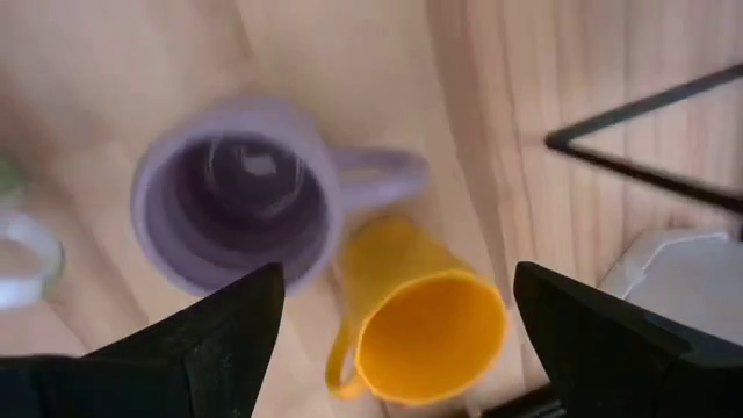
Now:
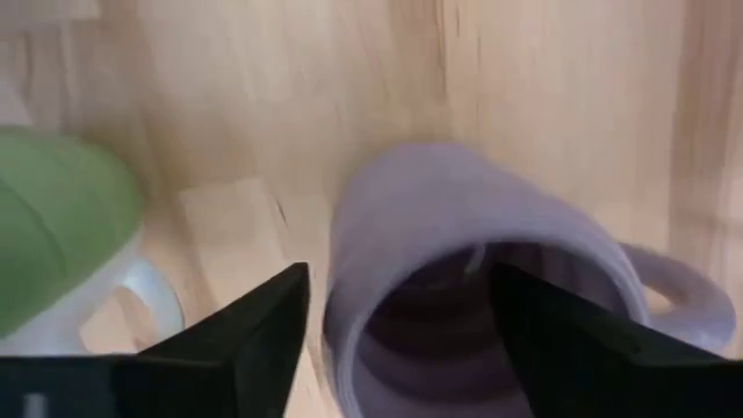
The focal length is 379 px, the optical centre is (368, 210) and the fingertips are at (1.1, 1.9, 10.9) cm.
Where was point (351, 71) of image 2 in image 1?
[173, 51]
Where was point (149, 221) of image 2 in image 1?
[29, 191]
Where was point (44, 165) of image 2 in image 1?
out of view
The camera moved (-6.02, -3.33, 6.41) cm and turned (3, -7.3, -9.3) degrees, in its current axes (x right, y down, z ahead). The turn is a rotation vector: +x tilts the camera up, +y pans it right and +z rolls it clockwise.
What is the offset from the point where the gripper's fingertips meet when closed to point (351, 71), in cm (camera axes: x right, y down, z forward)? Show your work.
Match in image 1: (173, 51)
Lens distortion: small
Without the rotation = (173, 51) rotated by (-3, 7.3, 9.3) degrees = (258, 58)
Parallax in x = 258 − 351 = -93 px
Pixels from centre = 258 − 368 = -110 px
Depth = (focal length × move right − pixels from centre × move ahead) ÷ parallax = (379 × (-6.02) − (-110) × 6.41) ÷ (-93) = (-2281.58 − (-705.1)) ÷ (-93) = -1576.48 ÷ (-93) = 17.0 cm
Right of the camera = (x − centre x) × depth ÷ focal length = (351 − 368) × 17.0 ÷ 379 = -0.8 cm
Down from the camera = (y − centre y) × depth ÷ focal length = (71 − 210) × 17.0 ÷ 379 = -6.2 cm
Offset = (right, down, depth) − fingertips = (-0.8, -6.2, 17.0) − (1.1, 1.9, 10.9) = (-1.9, -8.1, 6.1) cm
Would the fingertips close on that exact spot? no
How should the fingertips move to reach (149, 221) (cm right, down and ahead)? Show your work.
Match in image 1: (29, 191)
Lens distortion: small
Without the rotation = (29, 191) rotated by (-3, 7.3, 9.3) degrees = (114, 166)
Parallax in y = 166 − 221 = -55 px
Pixels from centre = 166 − 210 = -44 px
Depth = (focal length × move down − pixels from centre × move ahead) ÷ parallax = (379 × (-3.33) − (-44) × 6.41) ÷ (-55) = (-1262.07 − (-282.04)) ÷ (-55) = -980.03 ÷ (-55) = 17.8 cm
Right of the camera = (x − centre x) × depth ÷ focal length = (149 − 368) × 17.8 ÷ 379 = -10.3 cm
Down from the camera = (y − centre y) × depth ÷ focal length = (221 − 210) × 17.8 ÷ 379 = 0.5 cm
Offset = (right, down, depth) − fingertips = (-10.3, 0.5, 17.8) − (1.1, 1.9, 10.9) = (-11.4, -1.4, 6.9) cm
Would the fingertips close on that exact spot? no
